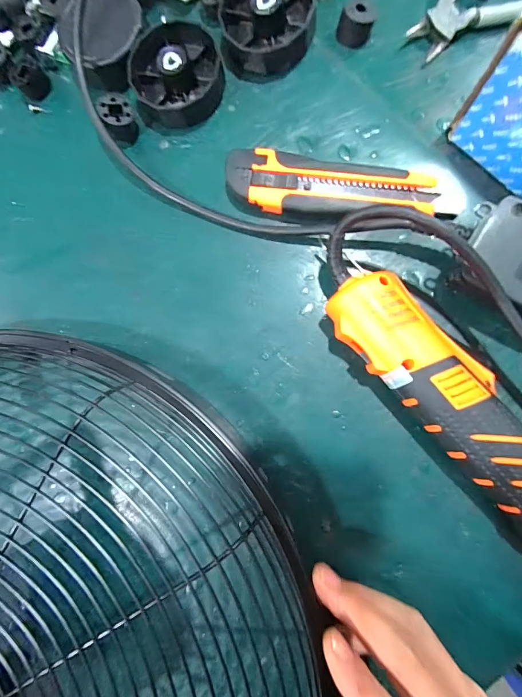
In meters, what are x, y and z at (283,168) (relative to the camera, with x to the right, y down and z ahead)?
(0.015, -0.124, 0.237)

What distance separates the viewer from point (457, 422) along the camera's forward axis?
0.19 meters

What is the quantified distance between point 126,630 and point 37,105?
40.5 cm

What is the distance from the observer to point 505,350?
22.1 cm

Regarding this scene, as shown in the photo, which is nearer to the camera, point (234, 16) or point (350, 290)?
point (350, 290)

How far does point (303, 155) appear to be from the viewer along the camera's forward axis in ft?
0.82

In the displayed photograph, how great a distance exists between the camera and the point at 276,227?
247 mm

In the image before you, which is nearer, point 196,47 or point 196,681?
point 196,681

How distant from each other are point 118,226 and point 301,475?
0.750 ft

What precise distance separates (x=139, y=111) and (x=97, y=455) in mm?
264

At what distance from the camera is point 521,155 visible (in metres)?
0.20

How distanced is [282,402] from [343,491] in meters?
0.07

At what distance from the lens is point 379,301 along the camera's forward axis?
0.20 meters

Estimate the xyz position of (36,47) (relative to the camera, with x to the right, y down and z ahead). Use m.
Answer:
(-0.174, -0.234, 0.265)

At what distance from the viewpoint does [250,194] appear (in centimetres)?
23.7

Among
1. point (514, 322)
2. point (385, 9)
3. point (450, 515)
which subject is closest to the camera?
point (514, 322)

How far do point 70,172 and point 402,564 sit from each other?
0.38m

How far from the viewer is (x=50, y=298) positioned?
0.27 meters

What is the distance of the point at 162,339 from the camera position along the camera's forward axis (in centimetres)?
25.2

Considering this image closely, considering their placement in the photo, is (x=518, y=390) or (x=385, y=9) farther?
(x=385, y=9)

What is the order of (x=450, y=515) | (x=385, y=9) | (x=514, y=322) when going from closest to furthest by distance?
(x=514, y=322), (x=450, y=515), (x=385, y=9)

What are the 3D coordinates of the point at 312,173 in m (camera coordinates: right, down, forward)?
(0.036, -0.122, 0.237)

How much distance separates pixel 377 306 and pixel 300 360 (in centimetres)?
6.6
